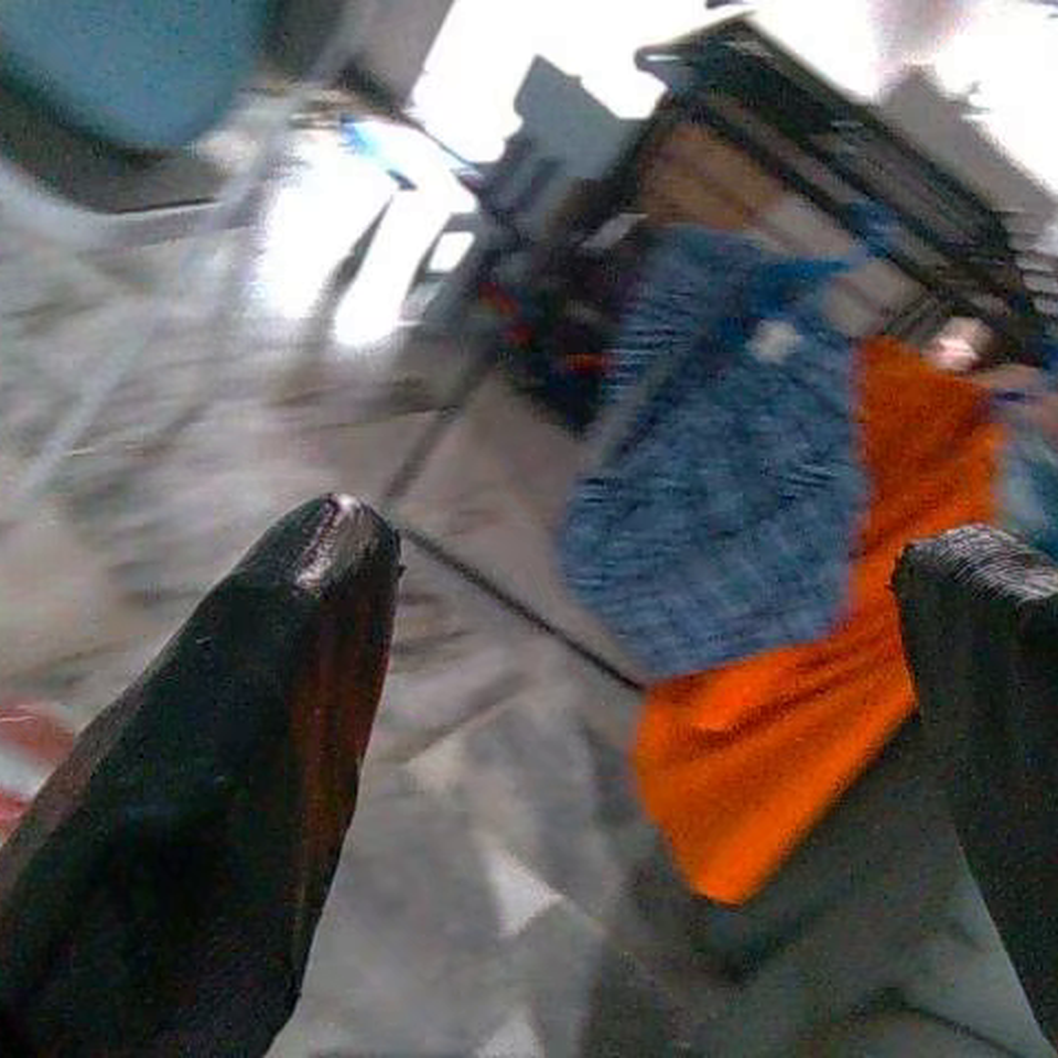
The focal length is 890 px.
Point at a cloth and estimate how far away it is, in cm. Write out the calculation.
Pixel: (750, 748)
Edges: (679, 862), (975, 386)
Apparent size = √((975 − 679)² + (862 − 386)²) = 561 px
Actual size ≈ 55.3 cm
Depth = focal length × actual size ÷ apparent size = 890 × 55.3 ÷ 561 = 87.7 cm
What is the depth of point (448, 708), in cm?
118.0
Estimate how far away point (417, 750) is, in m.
1.10
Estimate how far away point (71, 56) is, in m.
0.95
